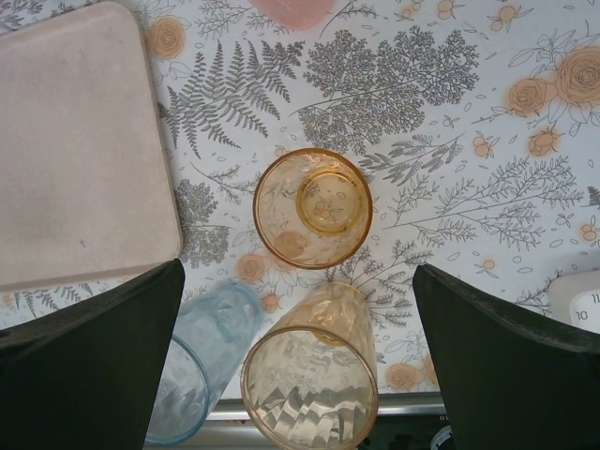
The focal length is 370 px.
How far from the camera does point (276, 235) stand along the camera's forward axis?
0.280 meters

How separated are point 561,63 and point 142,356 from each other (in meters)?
0.347

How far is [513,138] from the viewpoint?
0.299 m

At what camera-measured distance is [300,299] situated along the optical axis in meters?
0.356

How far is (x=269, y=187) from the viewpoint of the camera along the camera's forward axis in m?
0.272

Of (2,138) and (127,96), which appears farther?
(2,138)

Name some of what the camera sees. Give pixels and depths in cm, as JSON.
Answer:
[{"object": "tray", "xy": [75, 141], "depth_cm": 38.8}, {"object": "faceted amber tumbler", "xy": [309, 380], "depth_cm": 25.1}, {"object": "tablecloth", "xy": [422, 75], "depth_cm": 30.9}, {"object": "blue tumbler", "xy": [197, 375], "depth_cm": 23.4}]

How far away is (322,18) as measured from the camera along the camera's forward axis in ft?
1.051

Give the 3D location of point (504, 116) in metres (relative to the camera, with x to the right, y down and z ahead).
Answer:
(0.166, -0.087, 0.298)

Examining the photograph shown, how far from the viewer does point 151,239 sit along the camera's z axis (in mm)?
382

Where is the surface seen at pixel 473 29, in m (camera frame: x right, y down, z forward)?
(0.139, -0.157, 0.296)

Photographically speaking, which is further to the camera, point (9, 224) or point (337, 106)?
point (9, 224)

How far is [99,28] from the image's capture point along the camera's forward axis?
0.367 metres

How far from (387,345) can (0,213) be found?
45.4cm

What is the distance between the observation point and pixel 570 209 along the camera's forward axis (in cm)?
29.6

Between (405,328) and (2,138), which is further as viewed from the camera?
(2,138)

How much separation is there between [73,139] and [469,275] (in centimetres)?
41.7

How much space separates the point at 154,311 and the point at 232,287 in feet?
0.803
